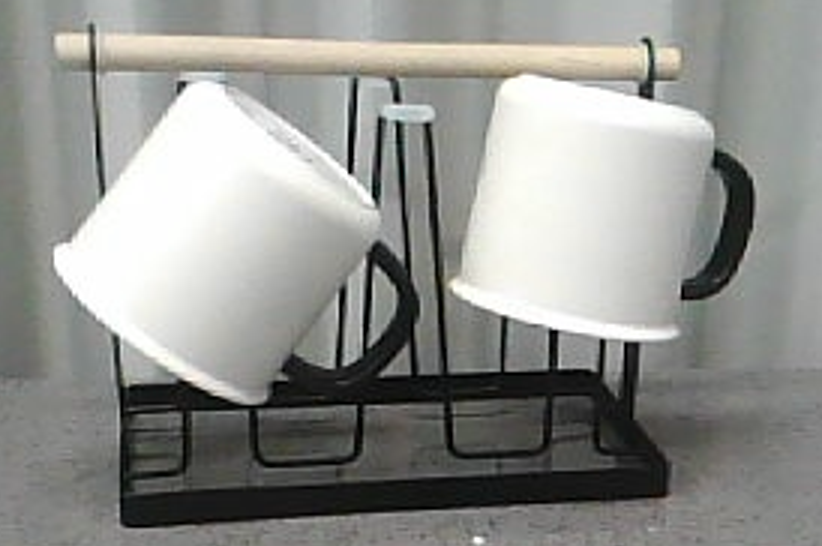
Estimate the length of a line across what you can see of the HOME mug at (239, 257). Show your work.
True span ≈ 12.2 cm
Endpoints: (127, 169), (379, 368)
Span in pixels = √((379 − 127)² + (368 − 169)²) = 321 px
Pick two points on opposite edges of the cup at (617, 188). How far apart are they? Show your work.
True span ≈ 8.9 cm
Endpoints: (583, 332), (639, 96)
Span in pixels = √((639 − 583)² + (332 − 96)²) = 243 px
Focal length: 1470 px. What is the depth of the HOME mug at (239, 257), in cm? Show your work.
Distance from the camera = focal length × true span / span in pixels = 1470 × 12.2 / 321 = 55.9 cm
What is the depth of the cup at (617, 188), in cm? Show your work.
Distance from the camera = focal length × true span / span in pixels = 1470 × 8.9 / 243 = 53.8 cm
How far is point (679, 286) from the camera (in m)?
0.597
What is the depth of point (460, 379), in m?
0.723
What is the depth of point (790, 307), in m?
0.807
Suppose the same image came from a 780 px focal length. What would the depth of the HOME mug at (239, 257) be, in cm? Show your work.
Distance from the camera = focal length × true span / span in pixels = 780 × 12.2 / 321 = 29.6 cm
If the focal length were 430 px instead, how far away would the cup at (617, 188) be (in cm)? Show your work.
Distance from the camera = focal length × true span / span in pixels = 430 × 8.9 / 243 = 15.7 cm
